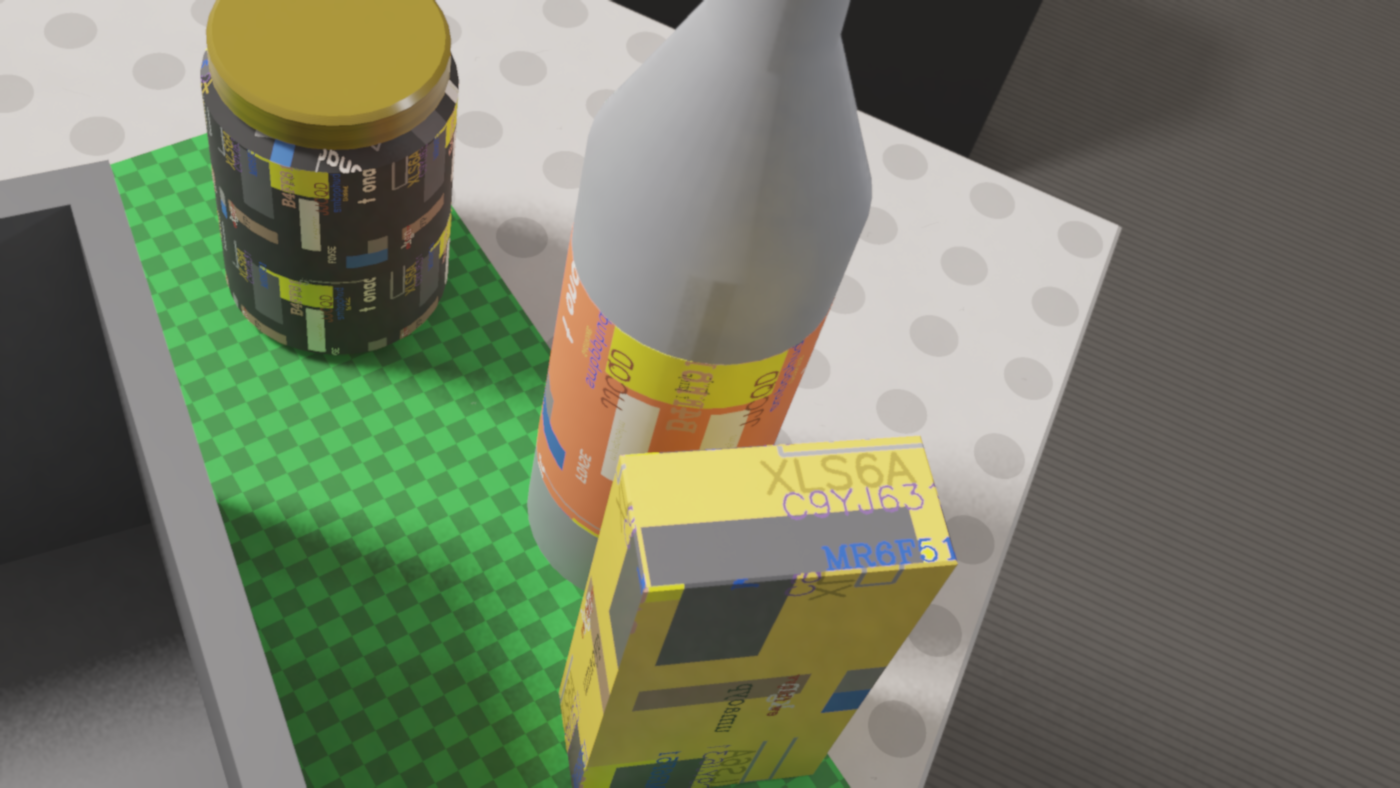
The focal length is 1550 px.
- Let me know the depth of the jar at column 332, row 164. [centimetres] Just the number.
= 48.0
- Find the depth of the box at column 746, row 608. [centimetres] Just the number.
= 38.6
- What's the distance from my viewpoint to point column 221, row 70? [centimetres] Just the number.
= 47.1
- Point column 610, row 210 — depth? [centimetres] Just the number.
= 38.7
